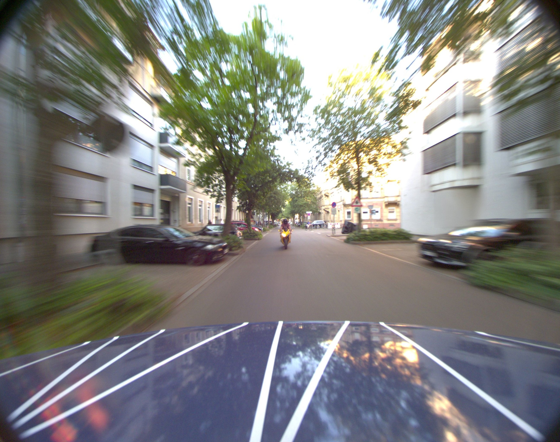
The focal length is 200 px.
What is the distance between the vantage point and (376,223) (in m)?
32.6

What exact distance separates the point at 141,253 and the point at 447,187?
15.9 m

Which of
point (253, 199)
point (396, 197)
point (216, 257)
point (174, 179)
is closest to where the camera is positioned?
point (216, 257)

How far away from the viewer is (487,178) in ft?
34.9

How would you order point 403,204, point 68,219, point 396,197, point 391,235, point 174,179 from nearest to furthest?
point 68,219 → point 391,235 → point 174,179 → point 403,204 → point 396,197

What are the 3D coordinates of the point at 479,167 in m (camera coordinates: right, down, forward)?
(10.98, -3.08, 10.90)

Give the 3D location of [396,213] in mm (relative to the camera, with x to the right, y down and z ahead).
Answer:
(18380, -1485, 31343)

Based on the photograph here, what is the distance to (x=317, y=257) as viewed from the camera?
8.63 metres

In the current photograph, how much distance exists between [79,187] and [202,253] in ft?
22.4

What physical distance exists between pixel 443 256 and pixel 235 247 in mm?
7841

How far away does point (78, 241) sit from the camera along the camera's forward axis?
8.46 metres

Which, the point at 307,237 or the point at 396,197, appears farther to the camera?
the point at 396,197

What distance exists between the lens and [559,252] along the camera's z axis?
3.80m

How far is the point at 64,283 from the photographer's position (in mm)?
5328

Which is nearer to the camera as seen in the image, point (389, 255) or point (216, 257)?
point (216, 257)

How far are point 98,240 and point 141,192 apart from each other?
37.0 feet

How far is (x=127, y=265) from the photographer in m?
6.77

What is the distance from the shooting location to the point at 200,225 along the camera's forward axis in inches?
824

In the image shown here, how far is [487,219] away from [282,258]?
1140 centimetres

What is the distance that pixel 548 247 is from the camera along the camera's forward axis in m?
3.92

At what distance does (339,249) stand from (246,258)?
17.7 feet

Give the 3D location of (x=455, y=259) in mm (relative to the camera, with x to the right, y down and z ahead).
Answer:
(4972, 1049, 5616)
